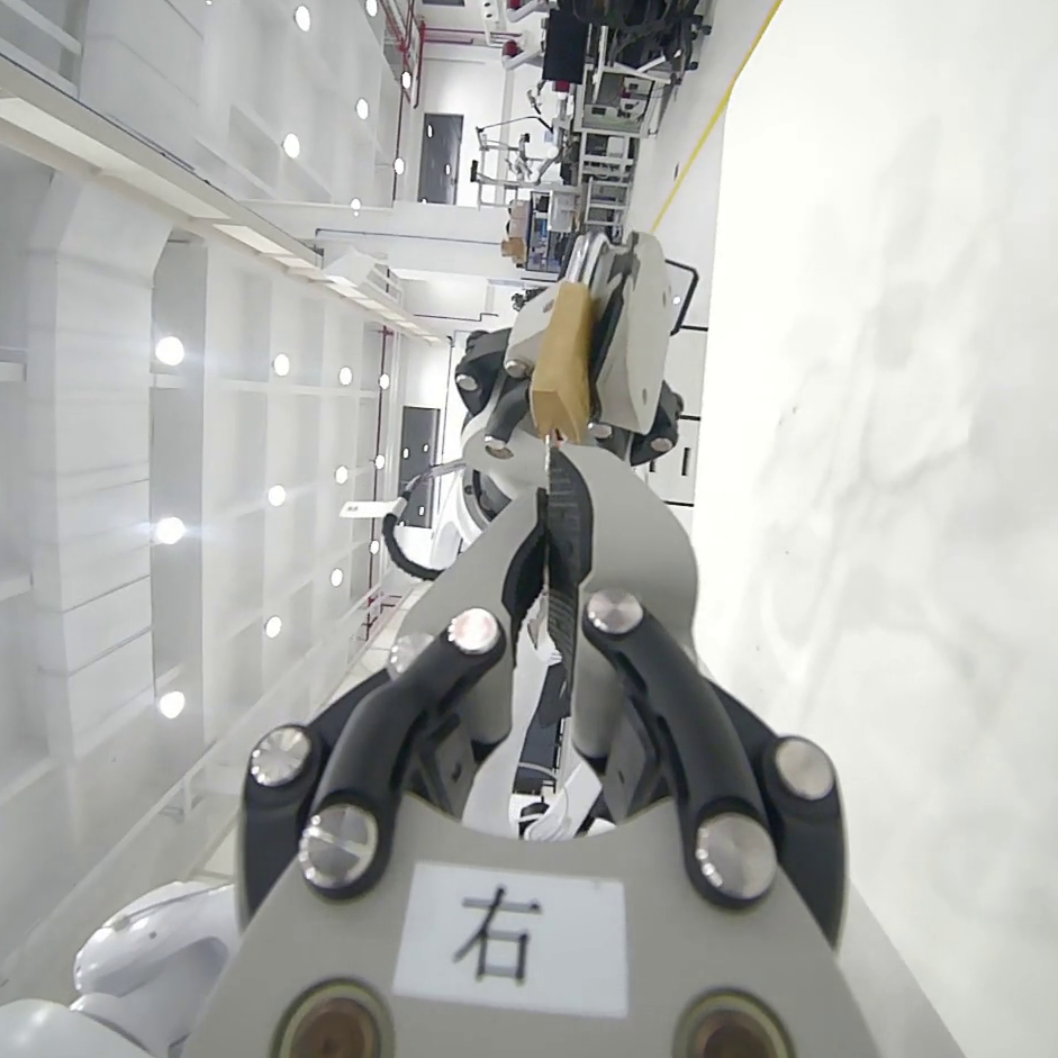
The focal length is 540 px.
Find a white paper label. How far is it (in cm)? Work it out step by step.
Location: (487, 937)
Endpoints: (403, 928), (626, 951)
Size in the image = √((626 − 403)² + (951 − 928)²) = 224 px
Actual size ≈ 2.2 cm
Distance = focal length × actual size ÷ size in the image = 540 × 2.2 ÷ 224 = 5.3 cm
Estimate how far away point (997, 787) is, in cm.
18.2
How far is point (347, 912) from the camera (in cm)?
5.3
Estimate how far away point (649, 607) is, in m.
0.091
